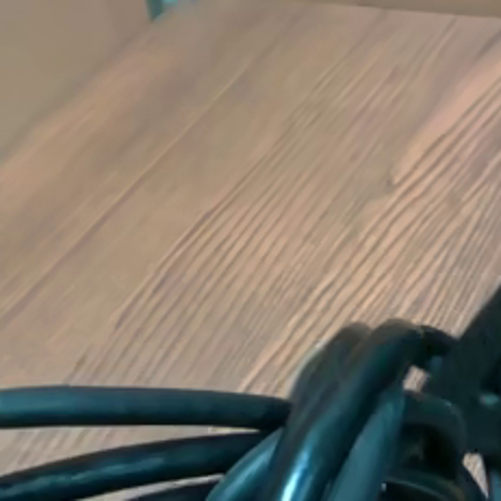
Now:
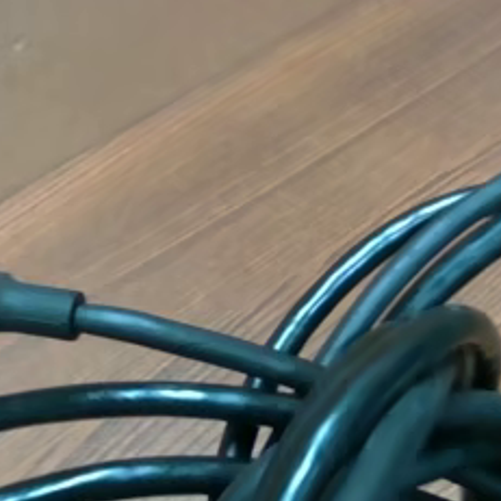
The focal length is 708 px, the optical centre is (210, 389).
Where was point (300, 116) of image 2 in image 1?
[64, 192]
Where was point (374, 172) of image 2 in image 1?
[143, 228]
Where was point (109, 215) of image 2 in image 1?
out of view
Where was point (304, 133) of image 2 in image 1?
[71, 208]
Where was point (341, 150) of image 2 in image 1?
[109, 216]
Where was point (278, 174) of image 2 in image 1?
[55, 253]
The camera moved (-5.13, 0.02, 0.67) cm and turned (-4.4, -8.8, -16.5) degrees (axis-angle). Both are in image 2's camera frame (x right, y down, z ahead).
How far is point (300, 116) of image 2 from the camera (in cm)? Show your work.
Same point in image 1: (64, 192)
Lens distortion: small
Without the rotation = (64, 192) rotated by (4.4, 8.8, 16.5) degrees = (241, 117)
Disparity in x = 241 - 300 = -59 px
Pixels from centre = 241 - 210 = 31 px
Depth = (focal length * move right - pixels from centre * move ahead) / disparity = (708 * (-5.13) - 31 * 0.67) / (-59) = (-3632.04 - 20.77) / (-59) = -3652.81 / (-59) = 61.9 cm
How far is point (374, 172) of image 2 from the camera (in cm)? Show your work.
Same point in image 1: (143, 228)
Lens distortion: small
Without the rotation = (143, 228) rotated by (4.4, 8.8, 16.5) degrees = (308, 173)
Disparity in x = 308 - 374 = -66 px
Pixels from centre = 308 - 210 = 98 px
Depth = (focal length * move right - pixels from centre * move ahead) / disparity = (708 * (-5.13) - 98 * 0.67) / (-66) = (-3632.04 - 65.66) / (-66) = -3697.7 / (-66) = 56.0 cm
